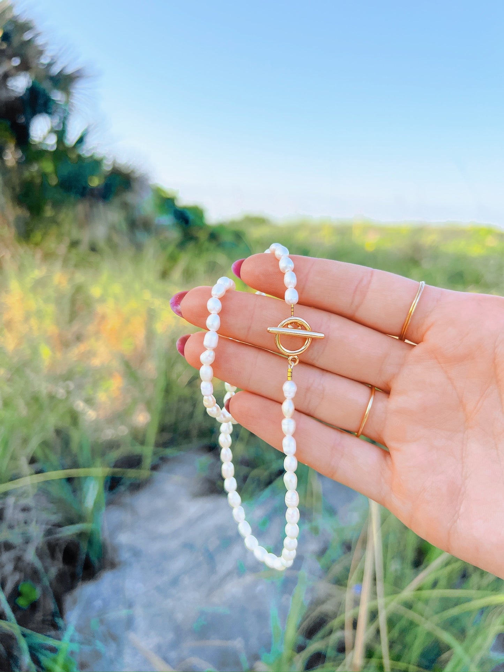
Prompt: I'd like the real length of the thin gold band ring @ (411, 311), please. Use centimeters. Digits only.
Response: 2.1

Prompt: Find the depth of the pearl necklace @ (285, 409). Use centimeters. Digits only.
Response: 18.6

